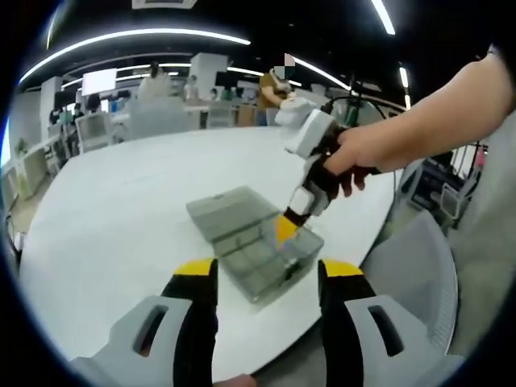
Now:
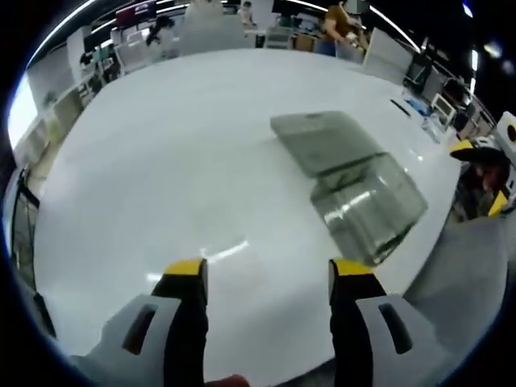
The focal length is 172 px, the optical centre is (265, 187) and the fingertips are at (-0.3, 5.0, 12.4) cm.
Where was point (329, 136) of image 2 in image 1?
[230, 210]
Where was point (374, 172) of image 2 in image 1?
[270, 229]
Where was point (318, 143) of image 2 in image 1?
[220, 217]
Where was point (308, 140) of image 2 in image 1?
[213, 216]
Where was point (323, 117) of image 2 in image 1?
[227, 196]
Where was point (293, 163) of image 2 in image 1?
[200, 236]
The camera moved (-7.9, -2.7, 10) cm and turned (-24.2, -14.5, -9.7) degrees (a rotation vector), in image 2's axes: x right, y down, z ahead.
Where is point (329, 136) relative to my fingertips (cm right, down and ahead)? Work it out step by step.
In image 1: (230, 210)
Lens distortion: too large to triangulate
Estimated depth: about 25.7 cm
Right of the camera: about 10.4 cm
Down from the camera: about -8.2 cm
From the fingertips = (right, down, depth) - fingertips = (10.4, -8.2, 25.7) - (-0.3, 5.0, 12.4) = (10.7, -13.2, 13.3) cm
If I closed now, would that point be between the fingertips? no
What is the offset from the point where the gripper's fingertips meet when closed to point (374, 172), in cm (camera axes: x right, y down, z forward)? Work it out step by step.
In image 1: (270, 229)
Lens distortion: too large to triangulate
Estimated depth: about 25.0 cm
Right of the camera: about 18.7 cm
Down from the camera: about -2.6 cm
From the fingertips = (right, down, depth) - fingertips = (18.7, -2.6, 25.0) - (-0.3, 5.0, 12.4) = (19.0, -7.6, 12.6) cm
If I closed now, would that point be between the fingertips? no
